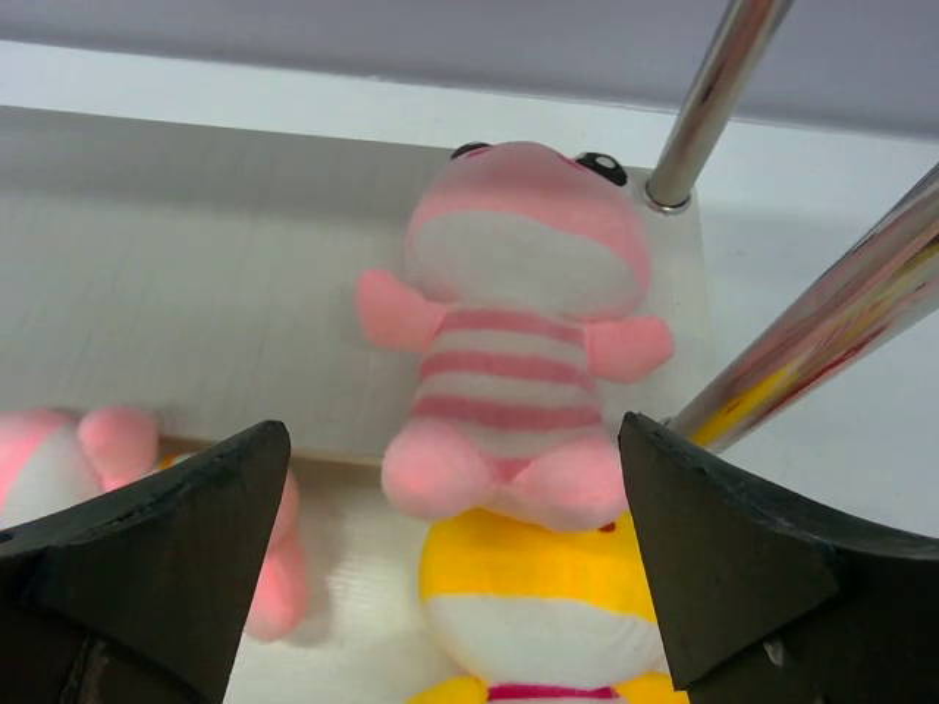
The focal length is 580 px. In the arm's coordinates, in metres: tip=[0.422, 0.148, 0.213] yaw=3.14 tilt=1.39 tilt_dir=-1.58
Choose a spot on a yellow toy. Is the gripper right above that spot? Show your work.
Yellow toy: pixel (543, 612)
Spot straight below the gripper: (452, 503)
Error right in the image ≈ 0.036 m
Error up in the image ≈ -0.032 m
Image right, in the arm's axes = (cos(yaw), sin(yaw)) = (cos(3.14), sin(3.14)) = (-1.000, 0.002)
Image up, in the arm's axes = (-sin(yaw), cos(yaw)) = (-0.002, -1.000)
Move = error right × image right + error up × image up = 0.036 × (-1.000, 0.002) + (-0.032) × (-0.002, -1.000) = (-0.036, 0.032) m
Target = tip + move = (0.422, 0.148) + (-0.036, 0.032) = (0.386, 0.180) m
Length of the move = √((-0.036)² + 0.032²) = 0.048 m
Lined up (within 0.02 m)? 0.048 ≥ 0.02, so no
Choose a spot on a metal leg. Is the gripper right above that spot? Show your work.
Metal leg: pixel (751, 21)
Spot straight below the gripper: (452, 503)
Error right in the image ≈ 0.124 m
Error up in the image ≈ 0.183 m
Image right, in the arm's axes = (cos(yaw), sin(yaw)) = (cos(3.14), sin(3.14)) = (-1.000, 0.002)
Image up, in the arm's axes = (-sin(yaw), cos(yaw)) = (-0.002, -1.000)
Move = error right × image right + error up × image up = 0.124 × (-1.000, 0.002) + 0.183 × (-0.002, -1.000) = (-0.124, -0.183) m
Target = tip + move = (0.422, 0.148) + (-0.124, -0.183) = (0.298, -0.035) m
Length of the move = √((-0.124)² + (-0.183)²) = 0.221 m
Lined up (within 0.02 m)? 0.221 ≥ 0.02, so no
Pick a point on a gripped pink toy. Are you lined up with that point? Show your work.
Gripped pink toy: pixel (525, 253)
Spot straight below the gripper: (452, 503)
Error right in the image ≈ 0.028 m
Error up in the image ≈ 0.092 m
Image right, in the arm's axes = (cos(yaw), sin(yaw)) = (cos(3.14), sin(3.14)) = (-1.000, 0.002)
Image up, in the arm's axes = (-sin(yaw), cos(yaw)) = (-0.002, -1.000)
Move = error right × image right + error up × image up = 0.028 × (-1.000, 0.002) + 0.092 × (-0.002, -1.000) = (-0.028, -0.092) m
Target = tip + move = (0.422, 0.148) + (-0.028, -0.092) = (0.394, 0.056) m
Length of the move = √((-0.028)² + (-0.092)²) = 0.096 m
Lined up (within 0.02 m)? 0.096 ≥ 0.02, so no
